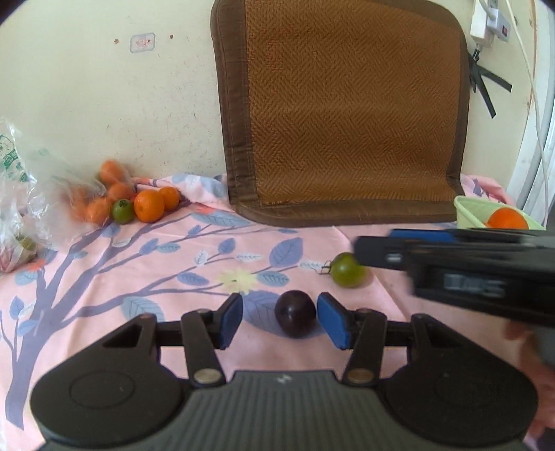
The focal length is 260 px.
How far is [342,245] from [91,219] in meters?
0.284

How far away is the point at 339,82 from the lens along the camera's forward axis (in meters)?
0.280

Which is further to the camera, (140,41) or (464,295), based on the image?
(140,41)

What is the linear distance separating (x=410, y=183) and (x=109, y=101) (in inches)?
17.86

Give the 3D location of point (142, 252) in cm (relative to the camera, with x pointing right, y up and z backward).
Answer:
(-13.5, -1.3, -22.1)

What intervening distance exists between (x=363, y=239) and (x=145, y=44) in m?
0.335

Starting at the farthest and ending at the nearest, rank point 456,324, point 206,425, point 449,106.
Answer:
point 449,106 > point 456,324 > point 206,425

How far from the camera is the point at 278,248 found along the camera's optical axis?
0.244 metres

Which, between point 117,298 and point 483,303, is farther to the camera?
point 117,298

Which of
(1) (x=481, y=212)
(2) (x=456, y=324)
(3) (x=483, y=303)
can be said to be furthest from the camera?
(1) (x=481, y=212)

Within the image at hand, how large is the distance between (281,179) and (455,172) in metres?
0.313

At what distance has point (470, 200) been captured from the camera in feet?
0.882

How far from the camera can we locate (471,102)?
1.058ft

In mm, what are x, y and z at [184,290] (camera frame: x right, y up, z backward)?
(-76, -40, -186)

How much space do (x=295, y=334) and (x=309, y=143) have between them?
252 mm

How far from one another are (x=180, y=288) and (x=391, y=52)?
0.371m

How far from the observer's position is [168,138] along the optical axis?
0.991 feet

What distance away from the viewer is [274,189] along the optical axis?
337 mm

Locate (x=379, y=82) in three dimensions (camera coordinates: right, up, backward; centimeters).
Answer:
(12.8, 20.9, -28.3)

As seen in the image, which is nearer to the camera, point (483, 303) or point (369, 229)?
point (483, 303)

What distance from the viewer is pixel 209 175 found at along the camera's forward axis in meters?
0.345

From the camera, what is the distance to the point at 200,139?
313 millimetres

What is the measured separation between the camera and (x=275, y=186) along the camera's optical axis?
0.338 meters
